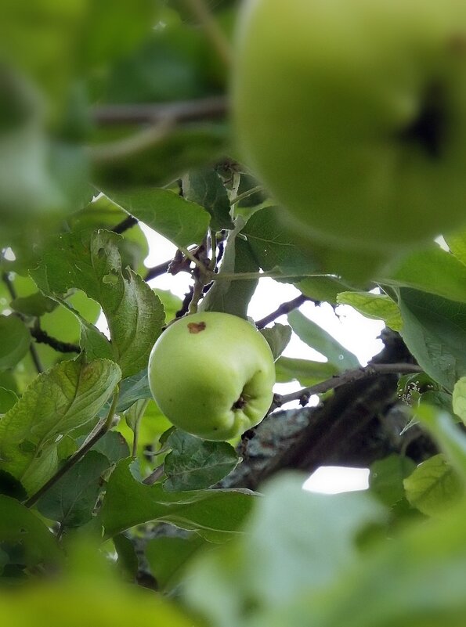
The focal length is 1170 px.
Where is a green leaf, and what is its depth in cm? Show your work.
Pixel: (281, 553)
Edges: (198, 610), (367, 495)
Span in pixels = sqrt((367 - 198)^2 + (610 - 495)^2) = 204 px
Actual span: about 6.4 cm
Depth = focal length * actual span / span in pixels = 1170 * 6.4 / 204 = 36.7 cm
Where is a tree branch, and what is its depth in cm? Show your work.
Pixel: (344, 380)
Edges: (272, 404), (416, 365)
Span in pixels = sqrt((416 - 272)^2 + (404 - 365)^2) = 149 px
Actual span: about 10.1 cm
Depth = focal length * actual span / span in pixels = 1170 * 10.1 / 149 = 79.3 cm
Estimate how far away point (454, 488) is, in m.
0.656
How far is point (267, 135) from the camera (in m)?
0.377
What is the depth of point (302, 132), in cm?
37.7
